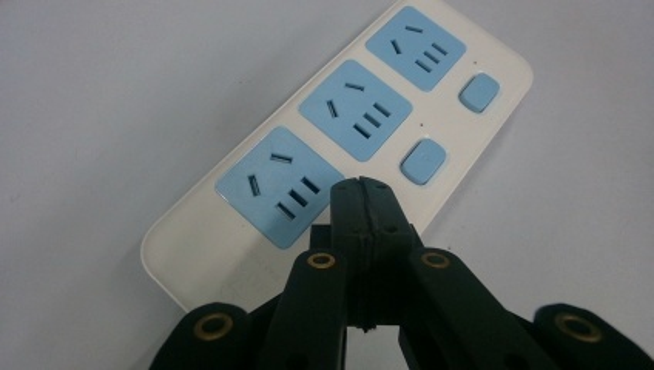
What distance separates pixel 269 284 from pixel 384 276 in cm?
4.4

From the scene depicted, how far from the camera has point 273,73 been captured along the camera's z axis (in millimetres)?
165

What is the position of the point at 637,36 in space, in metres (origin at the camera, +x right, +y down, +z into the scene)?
(0.184, -0.088, 0.197)

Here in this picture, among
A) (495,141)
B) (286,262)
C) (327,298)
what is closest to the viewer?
(327,298)

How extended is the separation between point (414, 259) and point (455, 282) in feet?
0.034

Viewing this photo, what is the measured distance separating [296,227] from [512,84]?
0.110m

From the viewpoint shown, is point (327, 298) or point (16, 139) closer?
point (327, 298)

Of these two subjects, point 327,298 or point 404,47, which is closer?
point 327,298

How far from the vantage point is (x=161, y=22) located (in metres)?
0.168

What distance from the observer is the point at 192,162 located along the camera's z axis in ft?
0.484

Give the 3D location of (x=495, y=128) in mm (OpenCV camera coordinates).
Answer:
(68, -23, 135)

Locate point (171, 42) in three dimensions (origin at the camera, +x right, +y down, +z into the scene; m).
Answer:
(-0.077, -0.071, 0.165)

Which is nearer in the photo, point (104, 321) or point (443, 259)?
point (443, 259)

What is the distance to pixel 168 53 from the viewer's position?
0.163 metres

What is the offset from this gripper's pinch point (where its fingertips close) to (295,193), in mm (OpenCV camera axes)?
(-21, -5, 4)

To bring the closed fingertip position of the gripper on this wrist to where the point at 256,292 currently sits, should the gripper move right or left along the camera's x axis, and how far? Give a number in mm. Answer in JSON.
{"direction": "left", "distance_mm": 32}

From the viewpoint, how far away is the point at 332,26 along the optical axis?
177 mm

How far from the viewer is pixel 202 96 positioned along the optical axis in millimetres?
158

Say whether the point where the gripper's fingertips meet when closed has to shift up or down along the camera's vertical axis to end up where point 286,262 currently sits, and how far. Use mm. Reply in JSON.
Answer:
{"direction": "down", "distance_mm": 18}

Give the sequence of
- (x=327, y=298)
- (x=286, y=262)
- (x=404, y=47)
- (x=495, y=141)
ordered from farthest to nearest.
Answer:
(x=495, y=141), (x=404, y=47), (x=286, y=262), (x=327, y=298)

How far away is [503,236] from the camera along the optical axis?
151 millimetres

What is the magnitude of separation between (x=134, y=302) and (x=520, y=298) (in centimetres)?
15.8

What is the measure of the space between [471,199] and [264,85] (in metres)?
0.112

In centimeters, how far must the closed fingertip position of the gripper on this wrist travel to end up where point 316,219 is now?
1.4

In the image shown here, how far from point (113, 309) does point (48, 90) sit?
10.4cm

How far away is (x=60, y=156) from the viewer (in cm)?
14.2

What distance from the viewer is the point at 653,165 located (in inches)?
6.73
